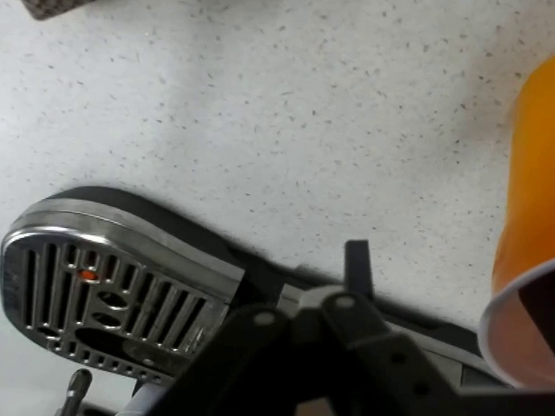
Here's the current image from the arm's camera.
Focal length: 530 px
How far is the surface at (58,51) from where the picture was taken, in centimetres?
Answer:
27.2 cm
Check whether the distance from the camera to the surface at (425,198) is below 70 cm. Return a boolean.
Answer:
true
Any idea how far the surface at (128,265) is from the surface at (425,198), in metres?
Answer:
0.173 m
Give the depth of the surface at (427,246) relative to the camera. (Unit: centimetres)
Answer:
30.9 cm
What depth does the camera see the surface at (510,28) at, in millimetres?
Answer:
205 mm
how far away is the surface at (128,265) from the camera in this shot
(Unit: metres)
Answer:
0.318 m
